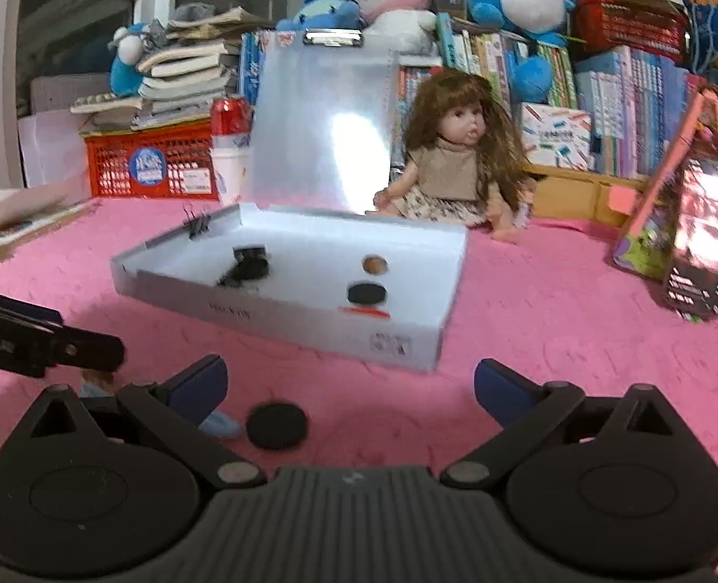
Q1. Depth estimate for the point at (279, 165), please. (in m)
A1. It's 0.577 meters away.

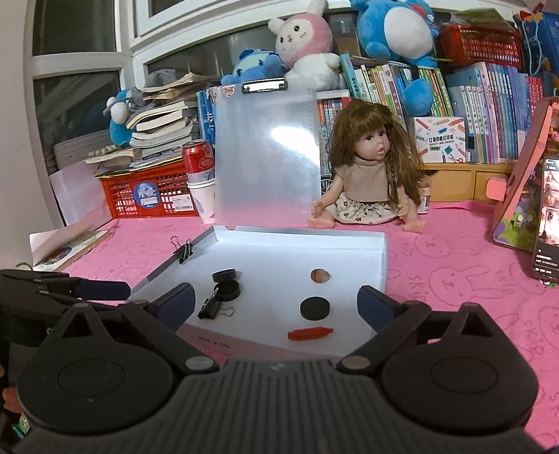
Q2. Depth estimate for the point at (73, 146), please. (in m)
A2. It's 0.603 meters away.

